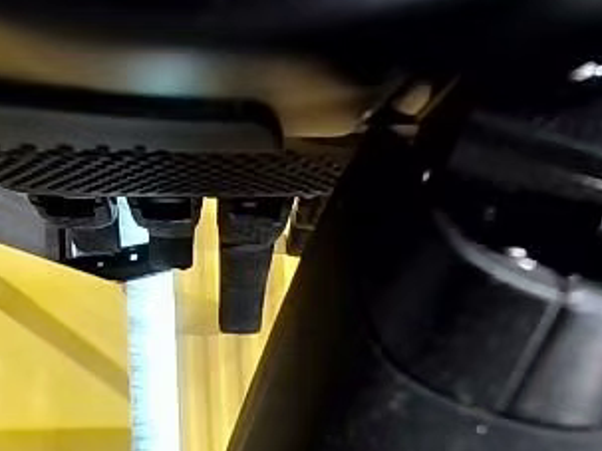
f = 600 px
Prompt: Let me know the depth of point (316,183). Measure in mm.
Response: 94 mm

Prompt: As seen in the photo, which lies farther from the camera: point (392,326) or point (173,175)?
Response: point (173,175)

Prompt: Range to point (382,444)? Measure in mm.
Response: 68 mm

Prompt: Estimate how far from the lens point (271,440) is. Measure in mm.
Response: 76 mm

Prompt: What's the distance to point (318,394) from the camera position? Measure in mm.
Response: 71 mm

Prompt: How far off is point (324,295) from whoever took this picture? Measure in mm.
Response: 72 mm

